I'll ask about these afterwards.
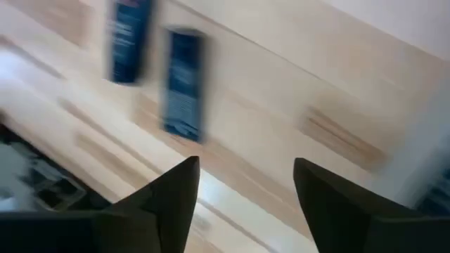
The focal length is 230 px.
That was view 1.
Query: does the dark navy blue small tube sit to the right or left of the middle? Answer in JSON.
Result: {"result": "left"}
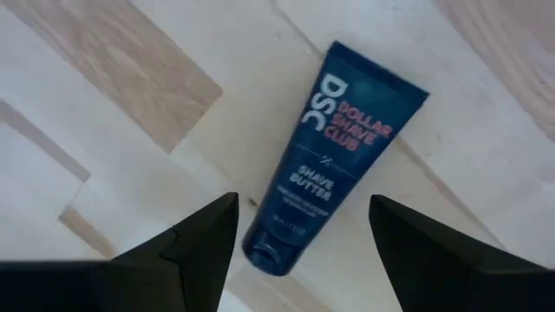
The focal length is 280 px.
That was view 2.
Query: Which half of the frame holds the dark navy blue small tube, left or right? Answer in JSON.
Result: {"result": "right"}
